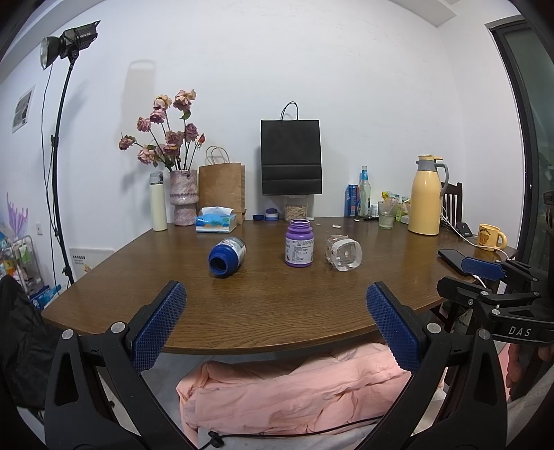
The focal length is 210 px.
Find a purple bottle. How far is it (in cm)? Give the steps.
Position in the image: (298, 241)
Opposite edges: (299, 267), (300, 219)
Size in the image = sqrt((300 - 299)^2 + (267 - 219)^2) = 48 px
Actual size ≈ 10.4 cm
Distance = focal length * actual size / size in the image = 210 * 10.4 / 48 = 45.5 cm
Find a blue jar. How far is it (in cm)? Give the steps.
Position in the image: (225, 257)
Opposite edges: (214, 246), (239, 265)
Size in the image = sqrt((239 - 214)^2 + (265 - 246)^2) = 31 px
Actual size ≈ 6.2 cm
Distance = focal length * actual size / size in the image = 210 * 6.2 / 31 = 42.0 cm
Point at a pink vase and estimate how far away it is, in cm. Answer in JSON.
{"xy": [183, 181], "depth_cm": 81.1}
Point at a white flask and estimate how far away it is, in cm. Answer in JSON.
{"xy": [156, 177], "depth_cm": 72.4}
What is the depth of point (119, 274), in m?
0.378
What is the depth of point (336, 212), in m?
1.063
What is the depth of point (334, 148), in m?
0.992
